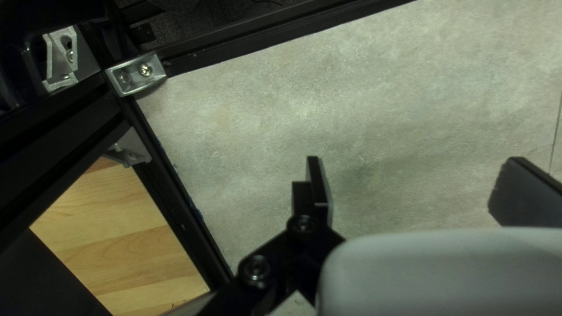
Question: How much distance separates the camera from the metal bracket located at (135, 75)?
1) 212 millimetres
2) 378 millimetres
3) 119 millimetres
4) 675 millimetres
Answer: 1)

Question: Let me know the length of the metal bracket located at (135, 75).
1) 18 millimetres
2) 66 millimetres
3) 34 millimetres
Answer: 3)

